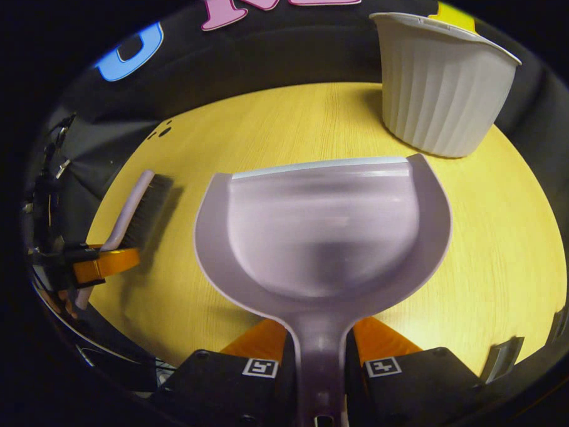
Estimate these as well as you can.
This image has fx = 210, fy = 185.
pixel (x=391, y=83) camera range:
0.181 m
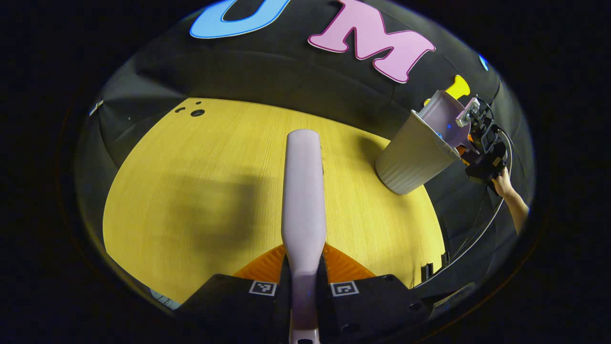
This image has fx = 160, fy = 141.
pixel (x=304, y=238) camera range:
0.099 m
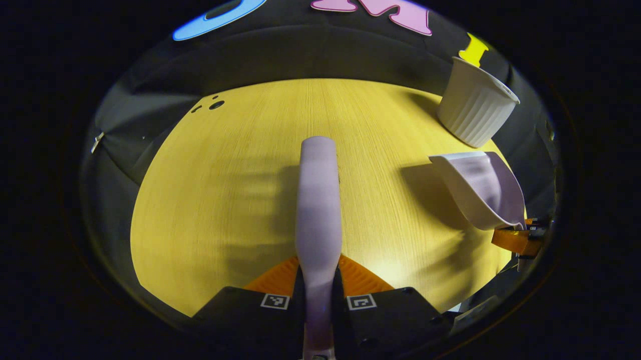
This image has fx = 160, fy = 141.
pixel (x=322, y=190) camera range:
0.119 m
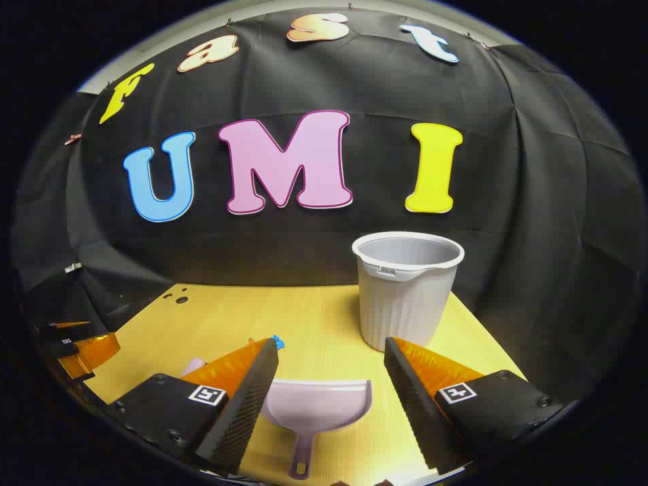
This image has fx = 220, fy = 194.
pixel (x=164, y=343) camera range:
0.418 m
